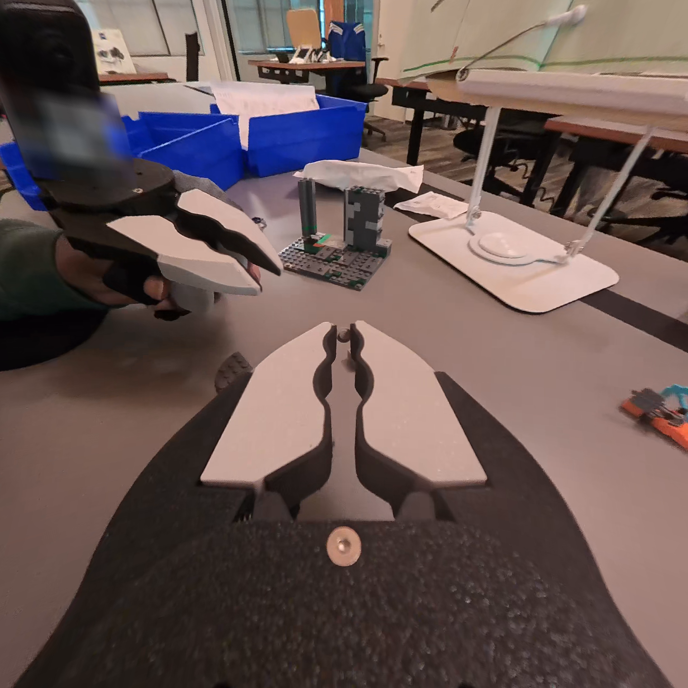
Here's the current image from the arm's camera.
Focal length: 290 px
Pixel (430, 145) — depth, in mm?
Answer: 3736 millimetres.
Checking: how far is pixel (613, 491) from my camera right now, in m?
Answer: 0.178 metres.
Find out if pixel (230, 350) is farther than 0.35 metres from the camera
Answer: No.
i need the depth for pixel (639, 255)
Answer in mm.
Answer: 378 millimetres.
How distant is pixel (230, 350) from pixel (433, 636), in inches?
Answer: 9.9 inches.
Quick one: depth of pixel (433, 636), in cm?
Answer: 4.0 centimetres.
